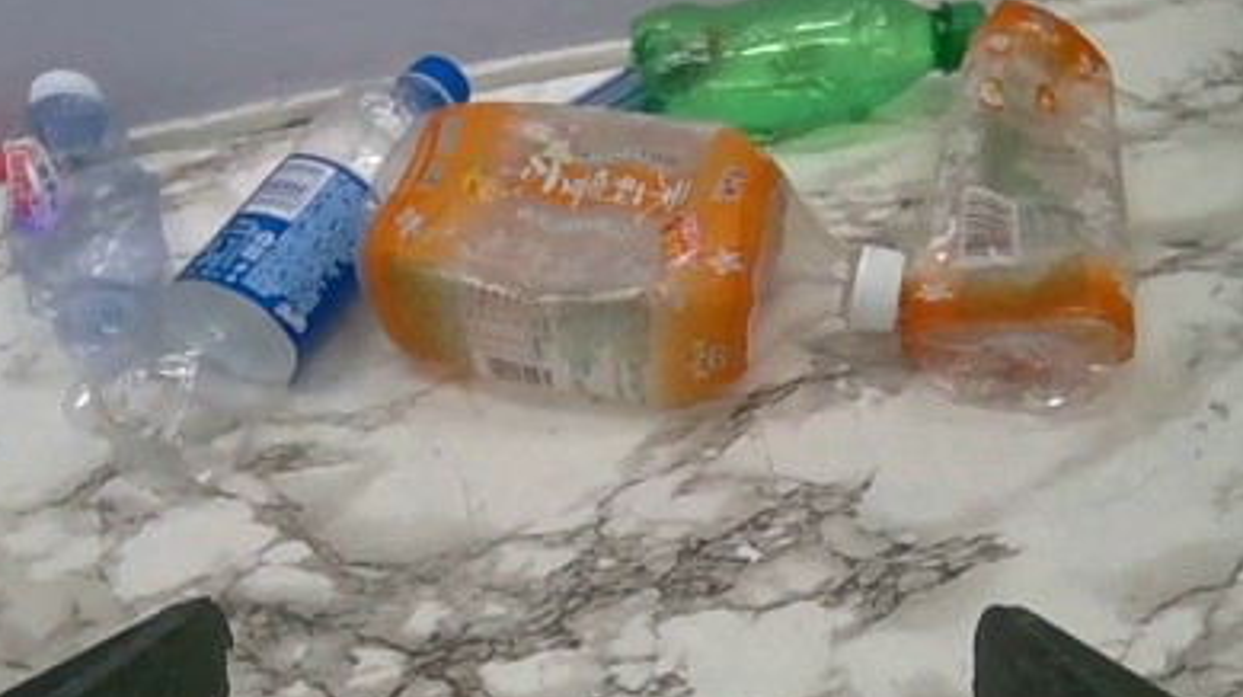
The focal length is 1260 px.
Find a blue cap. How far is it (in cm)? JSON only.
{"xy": [436, 68], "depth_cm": 56.0}
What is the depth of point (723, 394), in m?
0.482
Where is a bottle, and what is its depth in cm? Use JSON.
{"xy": [784, 62], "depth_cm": 55.8}
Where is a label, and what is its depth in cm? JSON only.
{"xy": [285, 250], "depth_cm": 47.5}
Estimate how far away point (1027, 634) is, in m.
0.130
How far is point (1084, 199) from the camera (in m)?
0.486
